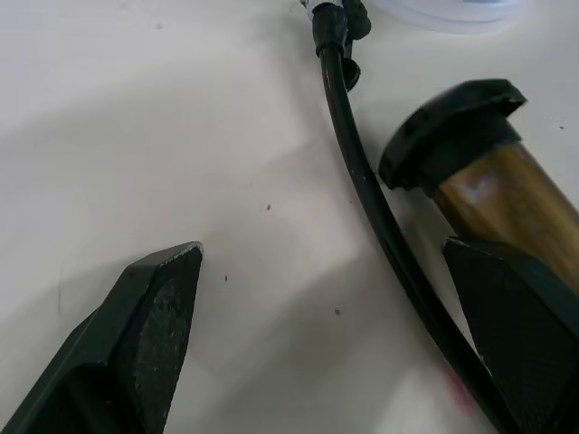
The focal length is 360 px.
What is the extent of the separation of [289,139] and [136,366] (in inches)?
3.20

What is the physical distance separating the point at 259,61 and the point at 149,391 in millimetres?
112

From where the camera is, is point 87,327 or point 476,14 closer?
point 87,327

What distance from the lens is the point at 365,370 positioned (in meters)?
0.093

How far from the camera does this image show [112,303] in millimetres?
65

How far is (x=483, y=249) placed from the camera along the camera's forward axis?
0.265 feet

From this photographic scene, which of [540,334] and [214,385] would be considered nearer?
[540,334]

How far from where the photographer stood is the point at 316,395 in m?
0.090

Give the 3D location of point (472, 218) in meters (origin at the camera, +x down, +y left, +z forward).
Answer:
(0.001, -0.050, 0.096)

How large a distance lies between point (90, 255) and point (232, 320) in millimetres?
42

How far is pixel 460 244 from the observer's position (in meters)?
0.092

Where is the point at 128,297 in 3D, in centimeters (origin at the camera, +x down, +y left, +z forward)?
(1.5, 2.9, 6.5)

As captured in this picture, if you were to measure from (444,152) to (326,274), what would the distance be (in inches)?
1.84

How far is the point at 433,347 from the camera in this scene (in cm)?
9.6

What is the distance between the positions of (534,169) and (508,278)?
42 mm

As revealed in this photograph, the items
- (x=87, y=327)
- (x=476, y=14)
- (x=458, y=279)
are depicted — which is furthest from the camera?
(x=476, y=14)

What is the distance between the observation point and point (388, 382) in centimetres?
9.2

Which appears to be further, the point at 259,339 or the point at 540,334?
the point at 259,339

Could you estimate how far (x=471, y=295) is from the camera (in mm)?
83

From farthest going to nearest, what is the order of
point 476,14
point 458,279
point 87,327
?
point 476,14, point 458,279, point 87,327

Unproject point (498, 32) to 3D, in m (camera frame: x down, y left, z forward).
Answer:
(-0.081, -0.093, 0.156)

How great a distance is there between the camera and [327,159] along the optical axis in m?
0.117

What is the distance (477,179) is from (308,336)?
61mm
